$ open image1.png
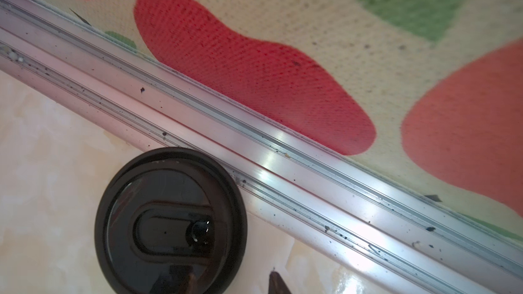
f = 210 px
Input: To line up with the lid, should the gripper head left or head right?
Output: left
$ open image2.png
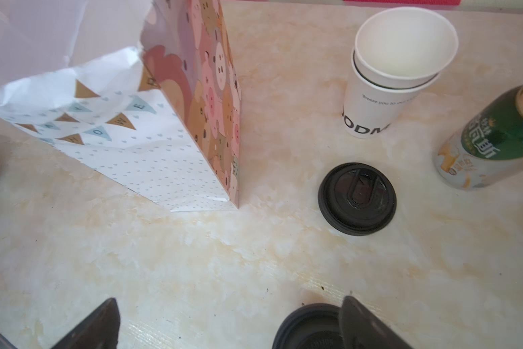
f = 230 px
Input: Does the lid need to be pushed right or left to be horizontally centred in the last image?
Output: left
